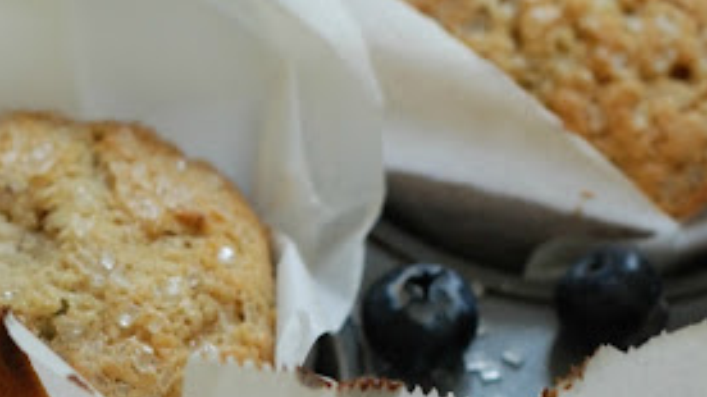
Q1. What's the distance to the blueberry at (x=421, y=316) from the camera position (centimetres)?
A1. 39.0

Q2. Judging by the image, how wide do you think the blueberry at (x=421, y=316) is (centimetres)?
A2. 1.5

